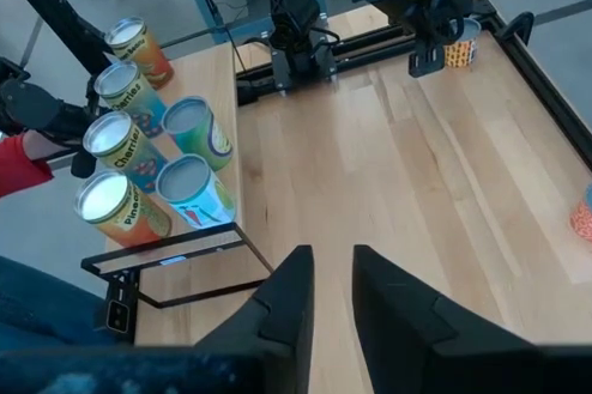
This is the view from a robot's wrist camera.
1. Could you tell me whether the green-labelled can at pixel (188, 186) would fit into a gap 9 centimetres wide? Return a boolean.
True
2. What is the distance between the camera and the green can at pixel (191, 127)?
47 centimetres.
3. distance the green can at pixel (191, 127) and the orange pineapple can at pixel (130, 38)
24 centimetres.
4. Compared to 4.4 centimetres, is the green can at pixel (191, 127) wider? Return a boolean.
True
5. Measure the green can at pixel (191, 127) for me, longest side.
10 centimetres.
6. The green-labelled can at pixel (188, 186) — how long is it?
9 centimetres.
7. Between the green-labelled can at pixel (188, 186) and the orange pineapple can at pixel (130, 38), what's closest to the camera?
The green-labelled can.
